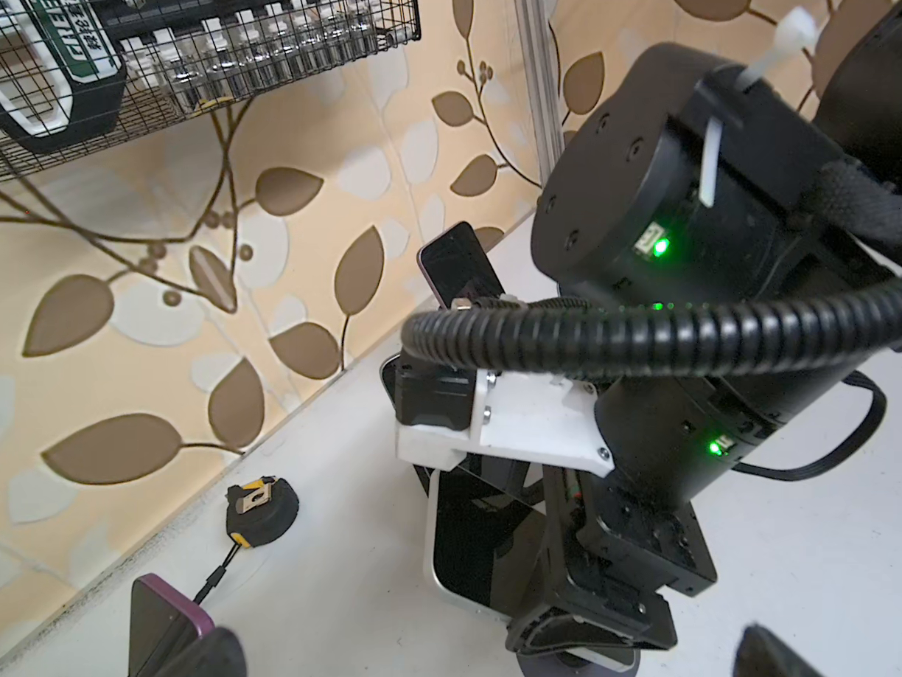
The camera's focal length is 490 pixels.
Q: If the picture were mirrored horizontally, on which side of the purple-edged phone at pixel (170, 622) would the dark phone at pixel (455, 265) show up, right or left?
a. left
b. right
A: a.
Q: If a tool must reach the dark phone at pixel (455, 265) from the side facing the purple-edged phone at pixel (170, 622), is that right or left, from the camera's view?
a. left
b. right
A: a.
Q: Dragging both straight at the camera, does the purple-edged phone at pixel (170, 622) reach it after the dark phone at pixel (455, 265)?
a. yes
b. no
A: b.
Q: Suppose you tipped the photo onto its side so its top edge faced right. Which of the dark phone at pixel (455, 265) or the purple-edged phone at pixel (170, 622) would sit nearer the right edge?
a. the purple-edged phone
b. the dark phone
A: b.
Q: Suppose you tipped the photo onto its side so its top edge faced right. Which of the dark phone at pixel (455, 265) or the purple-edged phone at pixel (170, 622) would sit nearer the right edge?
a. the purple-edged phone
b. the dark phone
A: b.
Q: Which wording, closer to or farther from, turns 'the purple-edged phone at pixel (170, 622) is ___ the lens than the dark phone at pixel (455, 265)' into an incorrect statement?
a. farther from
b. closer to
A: a.
